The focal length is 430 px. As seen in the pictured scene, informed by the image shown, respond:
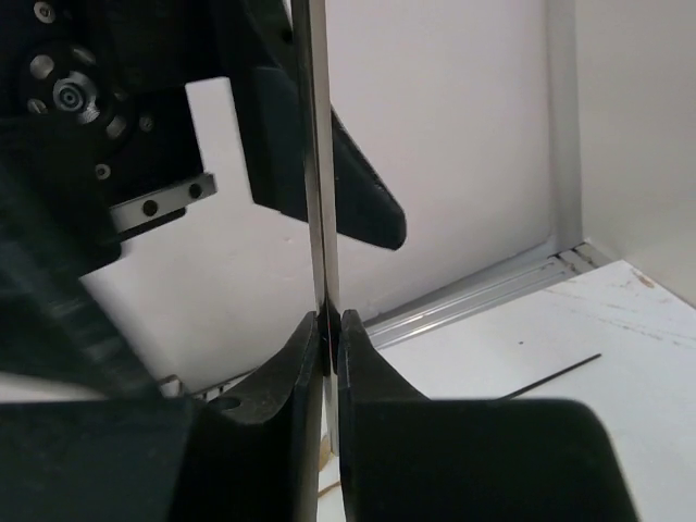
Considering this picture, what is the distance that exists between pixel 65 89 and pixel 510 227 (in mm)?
743

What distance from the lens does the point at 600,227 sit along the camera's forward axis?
0.66m

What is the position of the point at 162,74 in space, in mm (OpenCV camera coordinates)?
(-64, -65, 146)

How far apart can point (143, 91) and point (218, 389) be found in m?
0.68

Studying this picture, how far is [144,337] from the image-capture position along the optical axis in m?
0.70

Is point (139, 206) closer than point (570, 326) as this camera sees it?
Yes

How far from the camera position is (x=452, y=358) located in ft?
1.95

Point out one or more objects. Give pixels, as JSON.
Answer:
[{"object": "silvery chopstick", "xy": [313, 163]}]

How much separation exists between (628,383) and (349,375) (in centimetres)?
51.9

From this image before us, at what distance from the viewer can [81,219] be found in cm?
13.5

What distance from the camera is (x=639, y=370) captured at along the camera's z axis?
49.2 centimetres

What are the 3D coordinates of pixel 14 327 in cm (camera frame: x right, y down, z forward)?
(-8.4, 1.6, 10.6)

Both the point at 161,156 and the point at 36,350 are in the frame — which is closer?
the point at 36,350

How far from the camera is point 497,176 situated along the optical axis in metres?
0.71

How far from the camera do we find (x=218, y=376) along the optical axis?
782mm

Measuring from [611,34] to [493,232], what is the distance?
349mm

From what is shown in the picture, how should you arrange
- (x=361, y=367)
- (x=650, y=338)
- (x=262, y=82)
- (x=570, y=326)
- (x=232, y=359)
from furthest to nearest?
(x=232, y=359), (x=570, y=326), (x=650, y=338), (x=262, y=82), (x=361, y=367)

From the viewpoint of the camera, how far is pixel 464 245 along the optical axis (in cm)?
76.6
